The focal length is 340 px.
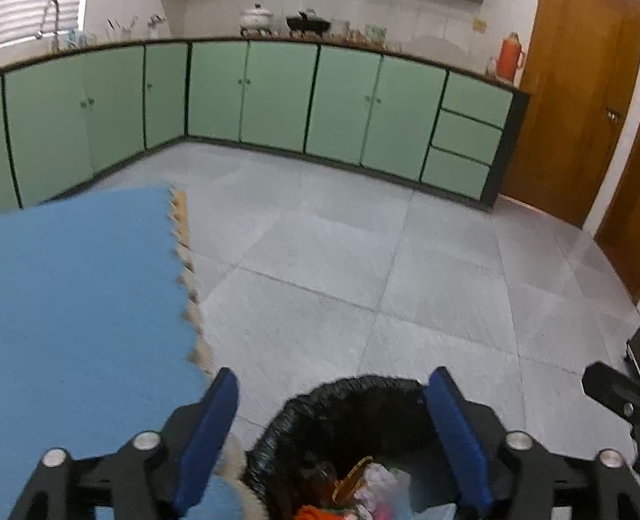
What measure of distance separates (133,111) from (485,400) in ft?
7.196

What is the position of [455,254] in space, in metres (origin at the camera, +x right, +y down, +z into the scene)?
(0.579, -0.028, 1.395)

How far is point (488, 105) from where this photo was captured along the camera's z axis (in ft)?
5.156

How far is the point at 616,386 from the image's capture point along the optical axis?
0.102 meters

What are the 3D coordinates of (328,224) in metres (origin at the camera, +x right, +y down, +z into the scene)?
(0.034, -0.149, 1.445)

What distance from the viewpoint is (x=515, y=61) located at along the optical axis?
1524mm

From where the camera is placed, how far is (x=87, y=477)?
0.060 m

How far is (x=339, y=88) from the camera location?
5.910 feet

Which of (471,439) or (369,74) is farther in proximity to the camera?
(369,74)

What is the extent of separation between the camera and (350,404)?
43.4cm

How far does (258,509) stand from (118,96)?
205.9 centimetres

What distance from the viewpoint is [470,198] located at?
6.148 ft

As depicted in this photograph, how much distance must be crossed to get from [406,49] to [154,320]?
8.033 ft

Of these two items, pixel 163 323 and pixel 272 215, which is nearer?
pixel 163 323

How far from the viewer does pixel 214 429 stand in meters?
0.091

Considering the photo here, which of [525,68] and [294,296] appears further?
[525,68]

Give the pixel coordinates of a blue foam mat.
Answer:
(25,314)

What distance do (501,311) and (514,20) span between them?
202.7 centimetres

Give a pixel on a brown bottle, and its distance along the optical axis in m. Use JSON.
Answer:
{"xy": [315, 482], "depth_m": 0.434}
